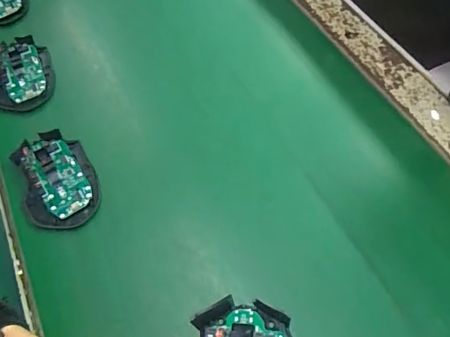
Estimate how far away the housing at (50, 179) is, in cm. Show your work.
Edge pixels: (44, 132), (72, 229)
Real size ≈ 10.5 cm
Size in the image = √((72 - 44)² + (229 - 132)²) = 101 px
Focal length ≈ 420 px
Distance = focal length · real size / size in the image = 420 · 10.5 / 101 = 43.7 cm
